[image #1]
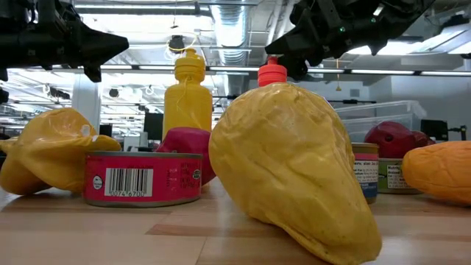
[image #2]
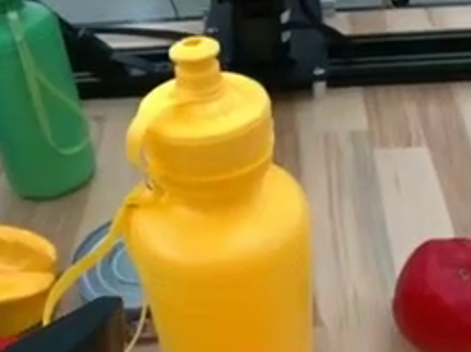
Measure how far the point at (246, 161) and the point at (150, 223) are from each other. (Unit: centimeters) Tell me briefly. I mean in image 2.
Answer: The distance is about 4.8 centimetres.
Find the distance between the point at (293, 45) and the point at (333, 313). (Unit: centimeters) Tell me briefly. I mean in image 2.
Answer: 31.0 centimetres or so.
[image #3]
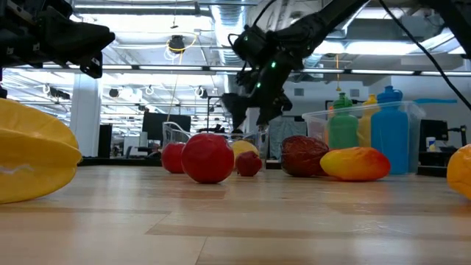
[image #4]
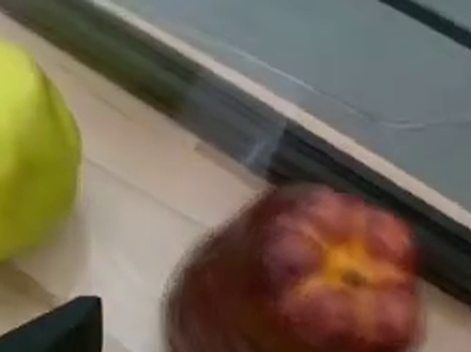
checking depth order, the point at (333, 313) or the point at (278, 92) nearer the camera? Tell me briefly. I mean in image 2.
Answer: The closer one is the point at (333, 313).
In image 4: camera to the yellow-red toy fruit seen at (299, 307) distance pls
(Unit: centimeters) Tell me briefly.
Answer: Roughly 14.4 centimetres from the viewpoint.
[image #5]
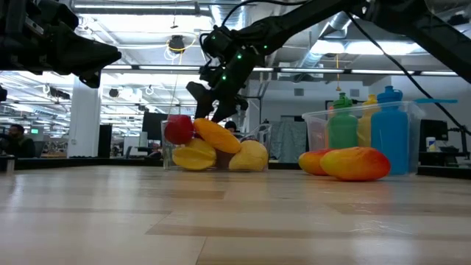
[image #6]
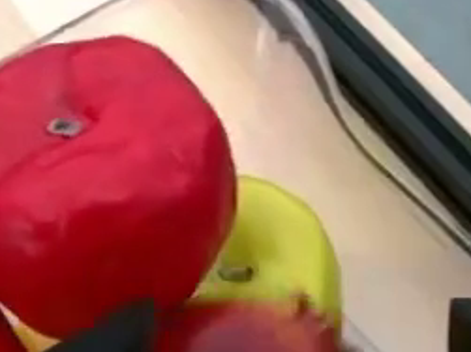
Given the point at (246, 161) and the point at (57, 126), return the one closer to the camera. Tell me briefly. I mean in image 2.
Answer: It looks like the point at (246, 161) is nearer.
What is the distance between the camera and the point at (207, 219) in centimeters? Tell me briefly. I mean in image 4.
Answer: Roughly 25.1 centimetres from the viewpoint.
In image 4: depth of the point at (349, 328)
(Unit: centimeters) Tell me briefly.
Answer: 14.4 centimetres.
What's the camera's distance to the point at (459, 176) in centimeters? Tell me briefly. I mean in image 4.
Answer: Around 144.7 centimetres.
